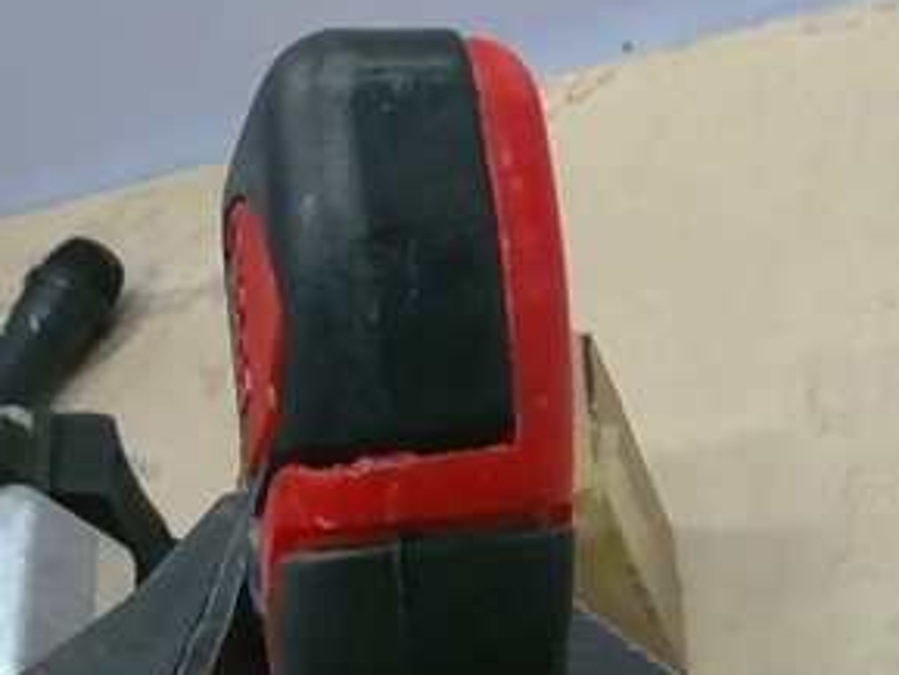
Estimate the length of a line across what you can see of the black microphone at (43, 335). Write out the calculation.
True span ≈ 4.3 cm
Edge pixels: (10, 316), (85, 360)
Span in the image = √((85 − 10)² + (360 − 316)²) = 87 px
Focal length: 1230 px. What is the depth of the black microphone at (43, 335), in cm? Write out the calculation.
Distance = focal length × true span / span in the image = 1230 × 4.3 / 87 = 60.8 cm
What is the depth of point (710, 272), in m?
0.50
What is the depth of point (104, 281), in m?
0.64
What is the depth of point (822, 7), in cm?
60.1
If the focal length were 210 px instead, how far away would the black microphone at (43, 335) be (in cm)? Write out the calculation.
Distance = focal length × true span / span in the image = 210 × 4.3 / 87 = 10.4 cm
